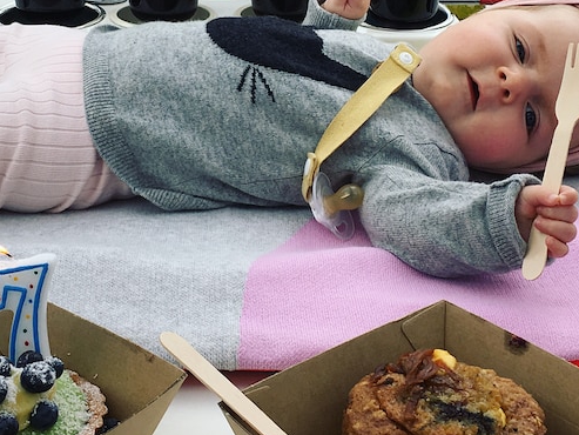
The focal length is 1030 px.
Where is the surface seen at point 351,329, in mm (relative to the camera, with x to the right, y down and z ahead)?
(54, 97, 898)

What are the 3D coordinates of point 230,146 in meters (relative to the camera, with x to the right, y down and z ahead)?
(-0.07, -0.08, 1.16)

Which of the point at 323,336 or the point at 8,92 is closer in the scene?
the point at 323,336

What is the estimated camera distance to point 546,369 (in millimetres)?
757

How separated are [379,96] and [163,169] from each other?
25 cm

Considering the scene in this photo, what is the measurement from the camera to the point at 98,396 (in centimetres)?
76

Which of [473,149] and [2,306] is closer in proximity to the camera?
[2,306]

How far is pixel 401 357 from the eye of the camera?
750mm

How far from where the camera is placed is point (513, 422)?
2.30 ft

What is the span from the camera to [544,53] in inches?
45.7

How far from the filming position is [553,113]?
1.16 m

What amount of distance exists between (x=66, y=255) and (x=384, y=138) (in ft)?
1.23

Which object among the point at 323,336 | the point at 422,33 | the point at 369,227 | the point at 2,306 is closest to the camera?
the point at 2,306

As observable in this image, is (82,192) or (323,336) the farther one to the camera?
(82,192)

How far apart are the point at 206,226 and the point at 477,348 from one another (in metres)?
0.42

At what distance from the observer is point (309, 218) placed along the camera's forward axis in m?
1.16

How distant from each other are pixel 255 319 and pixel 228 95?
1.13 feet

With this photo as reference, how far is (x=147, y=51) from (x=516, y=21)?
43 centimetres

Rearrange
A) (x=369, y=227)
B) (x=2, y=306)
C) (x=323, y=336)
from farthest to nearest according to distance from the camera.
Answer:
(x=369, y=227) > (x=323, y=336) > (x=2, y=306)

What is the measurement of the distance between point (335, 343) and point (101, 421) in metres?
0.23

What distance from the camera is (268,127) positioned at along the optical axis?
116 centimetres

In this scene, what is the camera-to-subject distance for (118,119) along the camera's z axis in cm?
115

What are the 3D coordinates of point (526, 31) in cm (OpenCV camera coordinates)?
(27, -21, 117)
